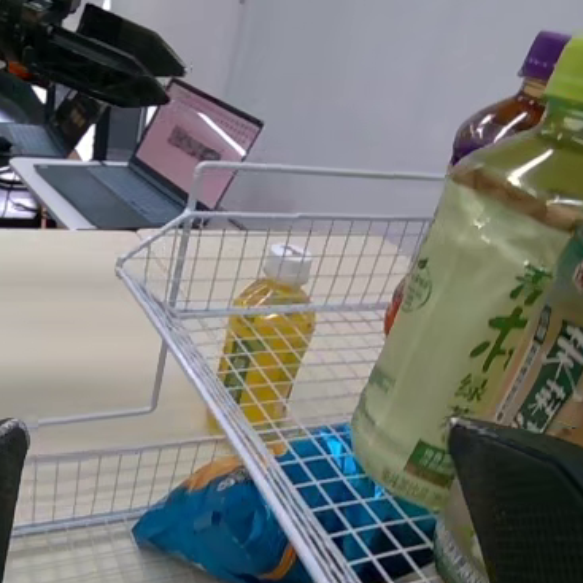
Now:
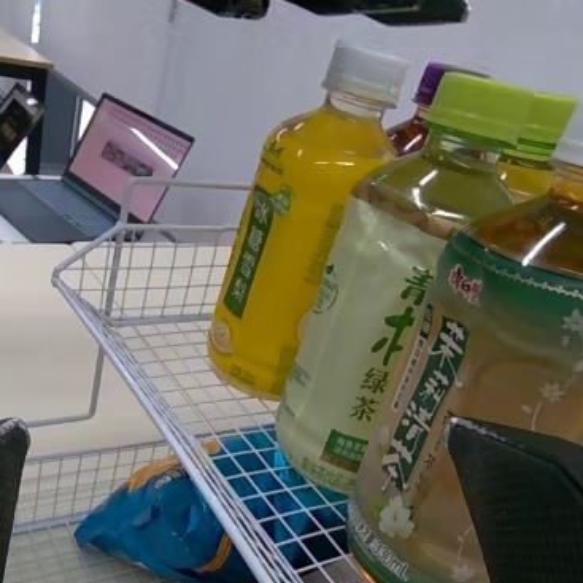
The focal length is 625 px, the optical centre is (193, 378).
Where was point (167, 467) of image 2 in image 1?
[231, 469]
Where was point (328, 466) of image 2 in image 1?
[412, 478]
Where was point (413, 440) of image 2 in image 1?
hidden
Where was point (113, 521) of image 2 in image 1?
[172, 521]
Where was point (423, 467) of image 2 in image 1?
hidden
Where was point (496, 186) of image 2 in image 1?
out of view
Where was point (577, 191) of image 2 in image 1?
out of view
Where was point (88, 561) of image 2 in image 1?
[145, 559]
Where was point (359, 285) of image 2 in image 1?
[455, 281]
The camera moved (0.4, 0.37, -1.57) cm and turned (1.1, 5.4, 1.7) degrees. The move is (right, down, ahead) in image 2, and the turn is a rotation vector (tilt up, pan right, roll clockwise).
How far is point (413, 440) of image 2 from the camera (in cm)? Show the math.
In image 1: hidden, so can't triangulate
Depth by eye ≈ 18.0 cm
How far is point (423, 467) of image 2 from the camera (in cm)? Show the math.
In image 1: hidden, so can't triangulate
Depth by eye ≈ 17.7 cm
